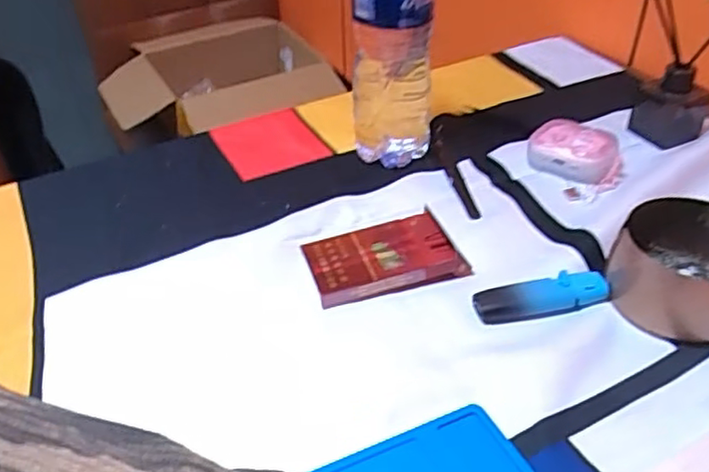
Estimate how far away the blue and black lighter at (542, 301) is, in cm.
41.9
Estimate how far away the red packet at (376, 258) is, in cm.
45.2
